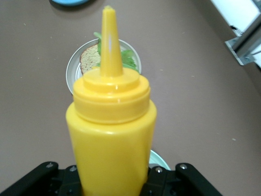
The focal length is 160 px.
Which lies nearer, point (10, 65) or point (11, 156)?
point (11, 156)

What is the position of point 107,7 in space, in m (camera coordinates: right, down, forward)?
(-0.081, -0.302, 0.516)

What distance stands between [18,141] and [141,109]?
450 millimetres

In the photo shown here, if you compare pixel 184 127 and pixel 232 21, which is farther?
pixel 232 21

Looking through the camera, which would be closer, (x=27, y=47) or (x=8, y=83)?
(x=8, y=83)

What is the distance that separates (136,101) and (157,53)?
1.296 ft

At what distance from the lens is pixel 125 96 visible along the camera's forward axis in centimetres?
7.6

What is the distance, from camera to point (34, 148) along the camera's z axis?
394 mm

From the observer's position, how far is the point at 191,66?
0.423 m

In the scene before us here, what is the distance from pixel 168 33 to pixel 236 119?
294mm

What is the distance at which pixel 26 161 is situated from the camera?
0.386 metres

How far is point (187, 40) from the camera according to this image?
45.0 centimetres

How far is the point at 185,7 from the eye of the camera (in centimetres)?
48.7

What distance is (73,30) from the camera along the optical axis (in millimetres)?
500

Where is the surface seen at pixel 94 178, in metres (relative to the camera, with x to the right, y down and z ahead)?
(-0.021, 0.045, 0.088)

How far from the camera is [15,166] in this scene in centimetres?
38.4

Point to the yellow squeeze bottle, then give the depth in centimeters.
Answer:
[112,138], 7.6 centimeters

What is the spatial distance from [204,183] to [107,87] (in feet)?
0.278
